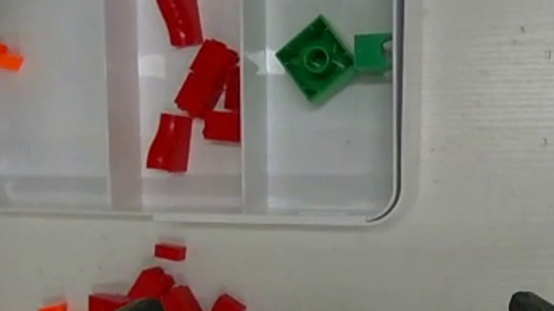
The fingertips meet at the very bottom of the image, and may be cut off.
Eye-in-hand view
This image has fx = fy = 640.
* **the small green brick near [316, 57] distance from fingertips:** 8 inches
